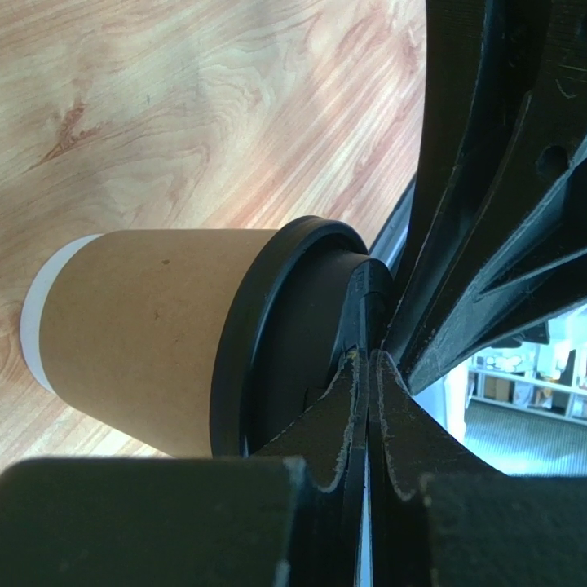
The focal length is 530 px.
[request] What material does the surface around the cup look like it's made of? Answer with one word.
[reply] Wood
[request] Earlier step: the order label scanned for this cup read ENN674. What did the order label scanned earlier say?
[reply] The order label read ENN674.
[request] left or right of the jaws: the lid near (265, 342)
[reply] left
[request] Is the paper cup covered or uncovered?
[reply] The cup is covered with a black lid.
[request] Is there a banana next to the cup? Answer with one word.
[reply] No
